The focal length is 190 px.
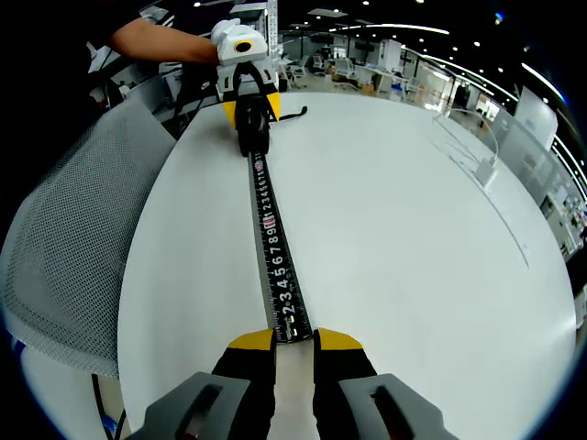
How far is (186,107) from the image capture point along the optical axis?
79.5 centimetres

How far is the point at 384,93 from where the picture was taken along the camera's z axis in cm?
313.1

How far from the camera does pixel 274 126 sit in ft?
1.05

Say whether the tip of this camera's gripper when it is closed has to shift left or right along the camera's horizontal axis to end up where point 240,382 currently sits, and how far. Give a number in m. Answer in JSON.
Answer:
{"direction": "left", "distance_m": 0.023}

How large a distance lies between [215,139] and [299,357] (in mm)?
349

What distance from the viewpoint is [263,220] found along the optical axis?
0.583ft

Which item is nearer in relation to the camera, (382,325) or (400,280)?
(382,325)

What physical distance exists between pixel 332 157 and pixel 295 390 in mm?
271

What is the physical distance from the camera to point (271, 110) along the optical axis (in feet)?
0.79

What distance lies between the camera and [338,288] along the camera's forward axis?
147mm

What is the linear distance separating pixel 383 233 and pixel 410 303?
0.07 m

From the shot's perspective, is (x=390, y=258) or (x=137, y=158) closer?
(x=390, y=258)

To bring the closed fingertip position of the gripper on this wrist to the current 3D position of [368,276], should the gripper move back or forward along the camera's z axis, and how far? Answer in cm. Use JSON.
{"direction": "forward", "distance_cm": 2.8}

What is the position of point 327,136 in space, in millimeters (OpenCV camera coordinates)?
(55, -168, 299)

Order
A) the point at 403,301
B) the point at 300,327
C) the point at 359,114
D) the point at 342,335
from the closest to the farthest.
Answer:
the point at 342,335 < the point at 300,327 < the point at 403,301 < the point at 359,114

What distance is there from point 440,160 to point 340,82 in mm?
4500

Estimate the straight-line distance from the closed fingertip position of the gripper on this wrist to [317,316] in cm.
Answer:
1.5

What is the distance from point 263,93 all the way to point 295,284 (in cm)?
27.6

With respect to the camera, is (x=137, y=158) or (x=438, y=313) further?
(x=137, y=158)

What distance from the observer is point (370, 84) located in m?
3.09

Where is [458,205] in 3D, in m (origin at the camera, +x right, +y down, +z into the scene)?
(0.243, -0.043, 0.213)

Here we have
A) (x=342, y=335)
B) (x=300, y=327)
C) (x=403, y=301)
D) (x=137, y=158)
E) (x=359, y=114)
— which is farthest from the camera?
(x=359, y=114)

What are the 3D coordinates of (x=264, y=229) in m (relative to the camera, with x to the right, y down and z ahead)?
(-0.027, -0.004, 0.171)

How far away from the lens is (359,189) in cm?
21.7

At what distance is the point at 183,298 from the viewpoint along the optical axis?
0.452 ft

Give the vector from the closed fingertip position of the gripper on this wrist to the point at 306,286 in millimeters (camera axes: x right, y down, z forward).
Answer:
(5, -21, 23)

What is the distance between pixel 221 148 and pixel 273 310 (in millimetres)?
267
